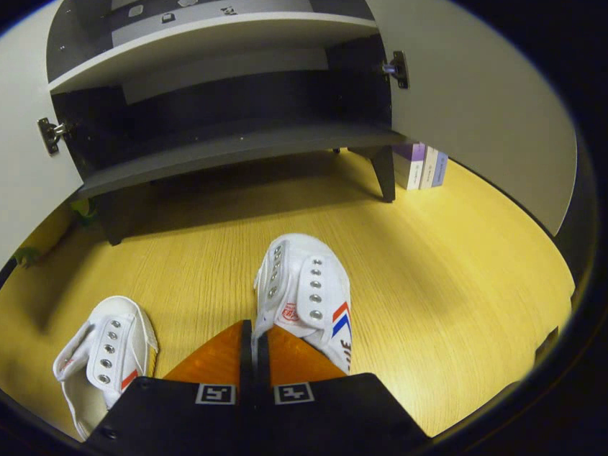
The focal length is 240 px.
Which has the larger distance to the camera, the shoe cabinet at [221, 151] or the point at [152, 195]?
A) the point at [152, 195] B) the shoe cabinet at [221, 151]
-> A)
From this vantage point, how far off is the wood table at [437, 280]?
A) 243 millimeters B) 63 millimeters C) 123 millimeters
-> A)
What is the distance between the camera and the point at [314, 73]?
A) 418 millimeters B) 279 millimeters
-> A)
I want to know how far the point at [410, 201] is from the camera.
A) 118 millimeters B) 377 millimeters C) 211 millimeters D) 673 millimeters
-> B)
Which is closest to the camera between the point at [401, 134] and the point at [357, 324]?
A) the point at [401, 134] B) the point at [357, 324]
-> B)
depth check: the point at [412, 251] beyond the point at [437, 167]?
A) Yes B) No
-> B)
